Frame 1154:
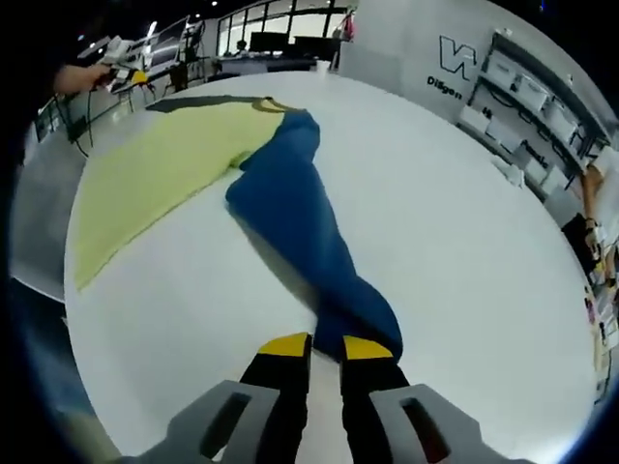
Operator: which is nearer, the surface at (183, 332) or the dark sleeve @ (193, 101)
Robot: the surface at (183, 332)
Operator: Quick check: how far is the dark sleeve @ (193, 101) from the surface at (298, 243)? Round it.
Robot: 55 cm
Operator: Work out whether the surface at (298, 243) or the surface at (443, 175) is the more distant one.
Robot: the surface at (443, 175)
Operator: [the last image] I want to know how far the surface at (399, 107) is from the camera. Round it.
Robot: 55 cm
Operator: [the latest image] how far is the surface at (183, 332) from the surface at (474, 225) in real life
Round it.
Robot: 34 cm
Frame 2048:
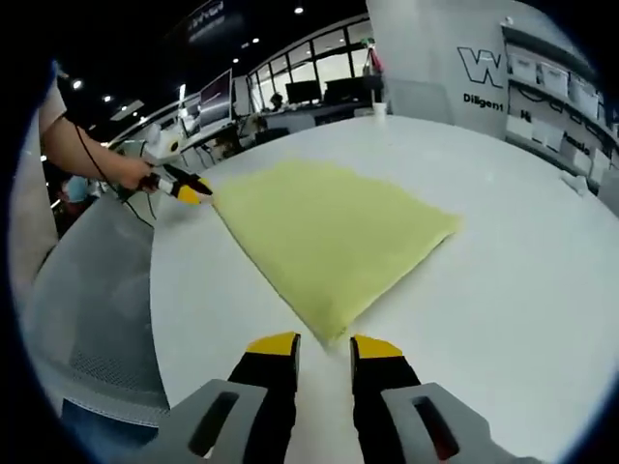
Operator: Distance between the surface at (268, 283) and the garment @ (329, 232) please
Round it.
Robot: 9 cm
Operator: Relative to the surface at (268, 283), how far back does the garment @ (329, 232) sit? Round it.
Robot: 4 cm
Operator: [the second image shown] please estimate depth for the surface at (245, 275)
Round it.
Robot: 21 cm
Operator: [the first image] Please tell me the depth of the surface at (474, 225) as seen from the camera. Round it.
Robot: 23 cm
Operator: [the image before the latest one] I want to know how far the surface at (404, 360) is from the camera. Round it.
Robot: 12 cm
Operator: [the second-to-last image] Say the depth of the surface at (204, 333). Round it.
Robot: 11 cm
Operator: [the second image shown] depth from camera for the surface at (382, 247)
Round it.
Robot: 20 cm
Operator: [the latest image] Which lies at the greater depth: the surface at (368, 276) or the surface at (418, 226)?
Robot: the surface at (418, 226)
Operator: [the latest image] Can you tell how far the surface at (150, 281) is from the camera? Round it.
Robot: 23 cm
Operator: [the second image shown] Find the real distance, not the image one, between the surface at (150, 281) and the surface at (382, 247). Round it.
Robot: 33 cm
